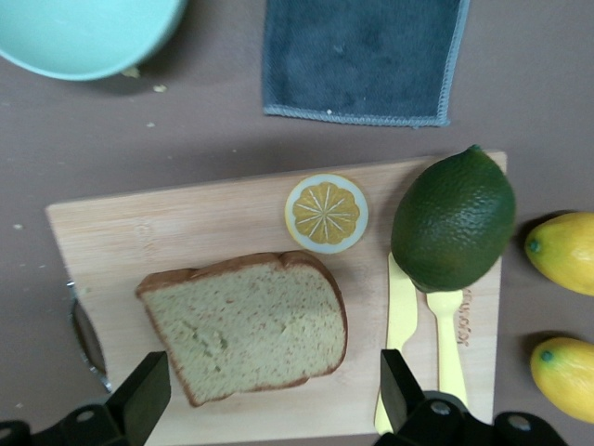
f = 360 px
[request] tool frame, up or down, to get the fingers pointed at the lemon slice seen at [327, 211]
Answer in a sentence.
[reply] For pointing at the lemon slice seen at [327, 211], the required vertical shift in the gripper's frame is up.
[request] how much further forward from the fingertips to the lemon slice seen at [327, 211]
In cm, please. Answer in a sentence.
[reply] The along-axis distance from the fingertips to the lemon slice seen at [327, 211] works out to 9.8 centimeters.
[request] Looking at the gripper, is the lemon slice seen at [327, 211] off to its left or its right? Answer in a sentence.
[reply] Horizontally, the lemon slice seen at [327, 211] is offset from the gripper to the right.
